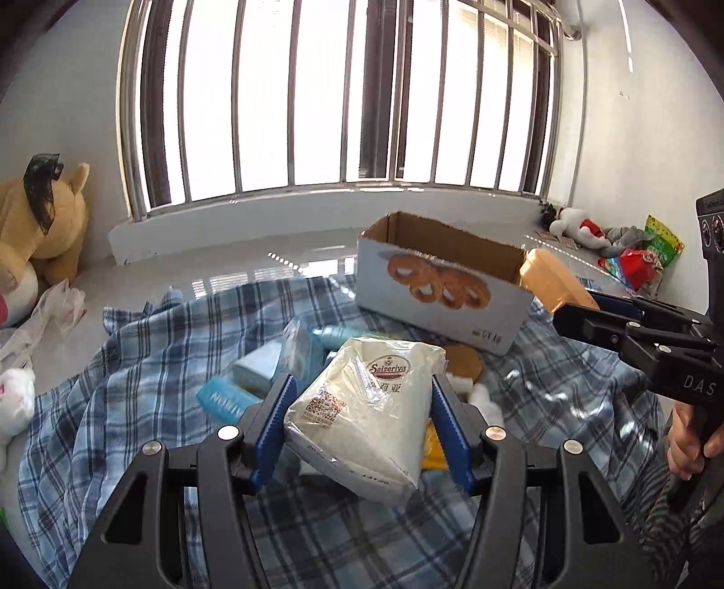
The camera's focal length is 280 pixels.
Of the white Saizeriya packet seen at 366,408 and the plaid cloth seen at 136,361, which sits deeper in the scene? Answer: The plaid cloth
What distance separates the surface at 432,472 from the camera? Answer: 19.0 centimeters
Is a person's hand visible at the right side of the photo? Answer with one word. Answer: Yes
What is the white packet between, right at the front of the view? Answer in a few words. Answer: The gripper's two blue-padded jaws
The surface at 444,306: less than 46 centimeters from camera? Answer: Yes
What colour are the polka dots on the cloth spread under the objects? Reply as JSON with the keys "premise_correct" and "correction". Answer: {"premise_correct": false, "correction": "The cloth has no polka dots; it has a plaid pattern."}
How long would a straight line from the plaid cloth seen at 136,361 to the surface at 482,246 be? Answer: 48.5 centimeters
